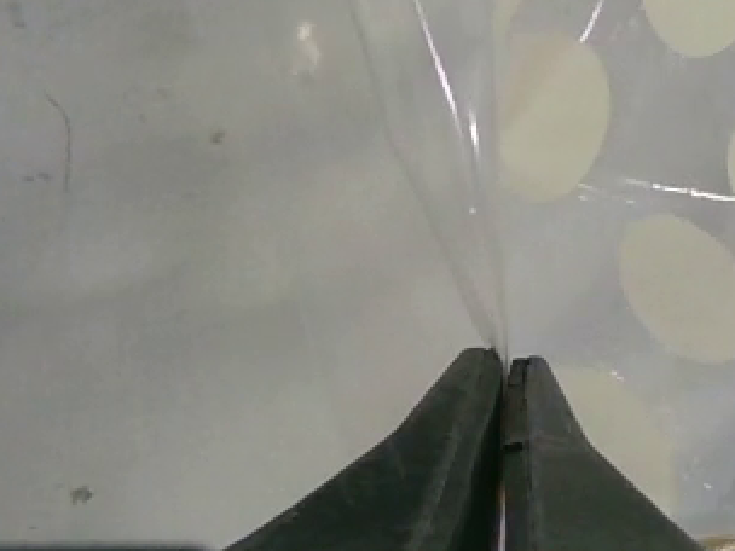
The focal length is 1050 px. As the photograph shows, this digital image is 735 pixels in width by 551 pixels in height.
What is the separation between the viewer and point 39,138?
20.1cm

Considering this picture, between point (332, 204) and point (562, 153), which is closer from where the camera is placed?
point (332, 204)

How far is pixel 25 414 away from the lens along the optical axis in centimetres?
21.0

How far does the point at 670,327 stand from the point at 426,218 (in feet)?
0.376

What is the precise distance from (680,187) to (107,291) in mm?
184

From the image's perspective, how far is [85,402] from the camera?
21.7cm

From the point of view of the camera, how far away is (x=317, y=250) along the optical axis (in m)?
0.243

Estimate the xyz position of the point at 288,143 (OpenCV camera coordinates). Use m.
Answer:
(-0.016, -0.029, 0.232)

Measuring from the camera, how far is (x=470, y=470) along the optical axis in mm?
102

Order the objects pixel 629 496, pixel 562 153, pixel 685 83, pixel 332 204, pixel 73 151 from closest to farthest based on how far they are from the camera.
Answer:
pixel 629 496
pixel 73 151
pixel 332 204
pixel 562 153
pixel 685 83

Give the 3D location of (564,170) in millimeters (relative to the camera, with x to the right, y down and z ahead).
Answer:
(55, -29, 286)

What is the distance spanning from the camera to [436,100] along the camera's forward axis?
254mm

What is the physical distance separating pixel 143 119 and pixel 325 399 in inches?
3.13

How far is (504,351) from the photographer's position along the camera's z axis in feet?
0.913

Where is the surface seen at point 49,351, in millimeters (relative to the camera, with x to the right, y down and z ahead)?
(-59, 14, 210)

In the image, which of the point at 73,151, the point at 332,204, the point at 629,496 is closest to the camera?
the point at 629,496

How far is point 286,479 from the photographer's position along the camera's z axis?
25.1 cm

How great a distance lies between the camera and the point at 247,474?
0.799 feet

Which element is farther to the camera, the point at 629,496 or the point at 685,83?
the point at 685,83

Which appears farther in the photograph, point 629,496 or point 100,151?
point 100,151

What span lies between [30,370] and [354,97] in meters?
0.089

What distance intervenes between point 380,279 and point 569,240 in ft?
0.217

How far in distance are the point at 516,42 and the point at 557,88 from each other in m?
0.020
